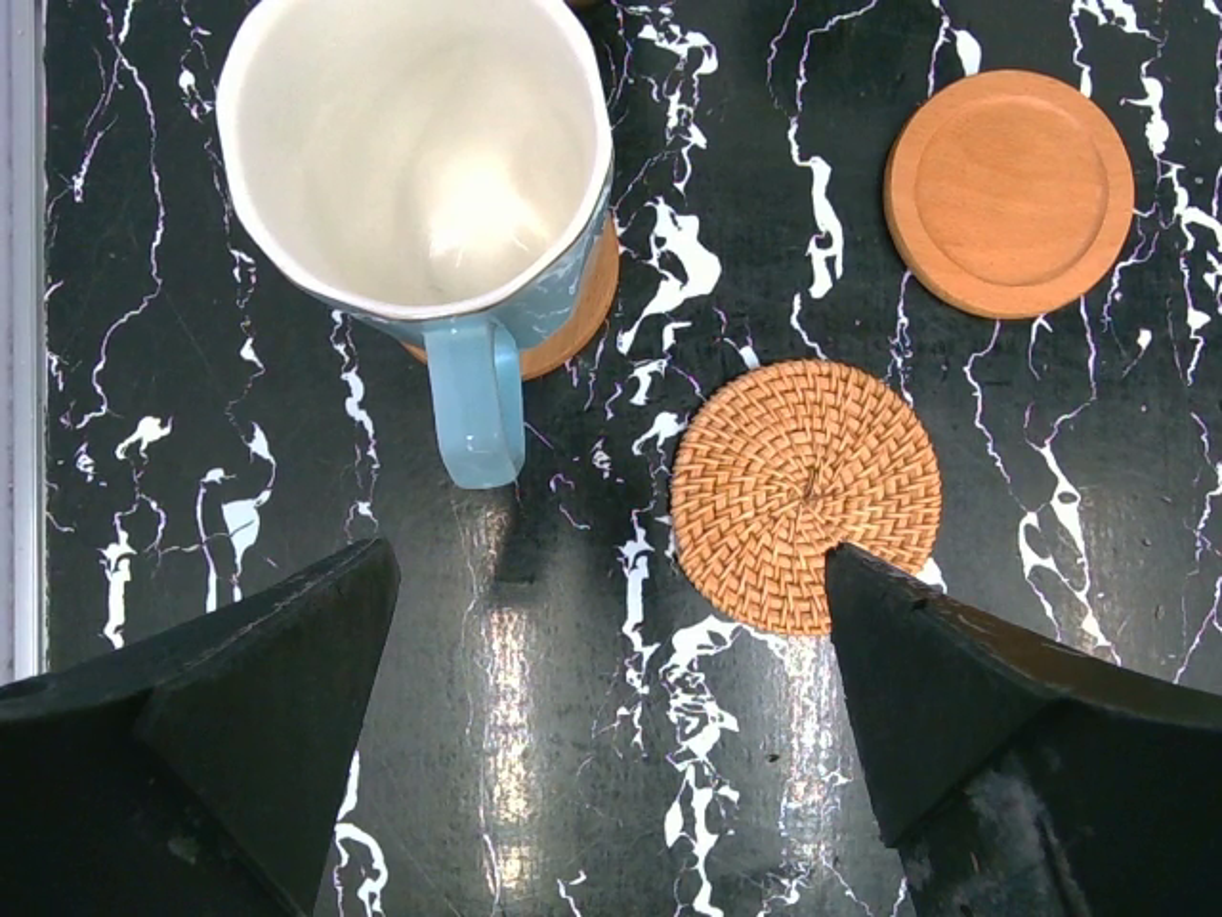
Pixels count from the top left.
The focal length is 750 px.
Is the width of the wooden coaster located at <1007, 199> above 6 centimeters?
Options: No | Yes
Yes
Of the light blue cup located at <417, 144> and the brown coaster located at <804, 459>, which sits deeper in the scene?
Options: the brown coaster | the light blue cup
the brown coaster
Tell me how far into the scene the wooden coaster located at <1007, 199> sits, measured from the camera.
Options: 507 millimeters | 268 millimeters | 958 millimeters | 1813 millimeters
268 millimeters
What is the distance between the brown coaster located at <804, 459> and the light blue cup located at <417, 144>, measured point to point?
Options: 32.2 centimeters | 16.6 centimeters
16.6 centimeters
